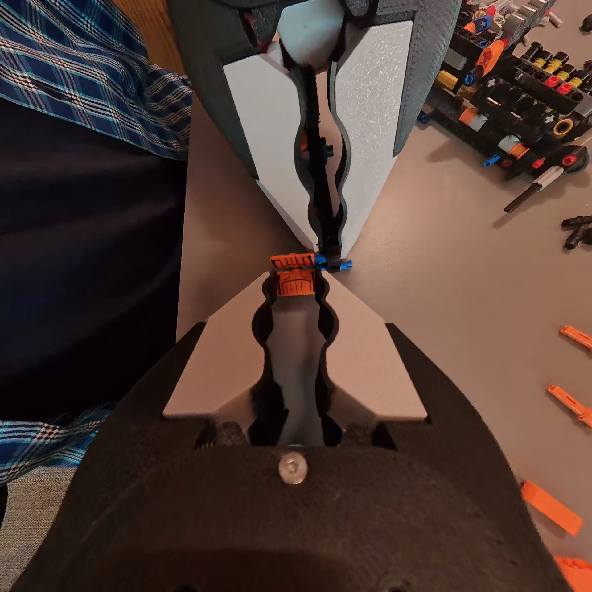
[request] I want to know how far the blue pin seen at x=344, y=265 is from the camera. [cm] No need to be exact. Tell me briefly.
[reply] Approximately 16 cm.
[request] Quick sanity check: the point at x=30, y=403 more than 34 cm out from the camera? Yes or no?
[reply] no
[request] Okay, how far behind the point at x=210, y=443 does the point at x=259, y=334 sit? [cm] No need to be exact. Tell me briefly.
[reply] Close to 4 cm.
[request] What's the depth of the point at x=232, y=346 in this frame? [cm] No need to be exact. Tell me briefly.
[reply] The depth is 8 cm.
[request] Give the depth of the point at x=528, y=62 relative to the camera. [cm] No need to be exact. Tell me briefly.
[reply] I'd estimate 15 cm.
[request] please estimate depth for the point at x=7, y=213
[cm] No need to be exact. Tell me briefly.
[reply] I'd say 12 cm.
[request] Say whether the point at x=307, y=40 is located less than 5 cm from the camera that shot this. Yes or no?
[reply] no
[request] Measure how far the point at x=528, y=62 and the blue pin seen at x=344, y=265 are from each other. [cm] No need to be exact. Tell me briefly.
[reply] About 17 cm, straight-line.
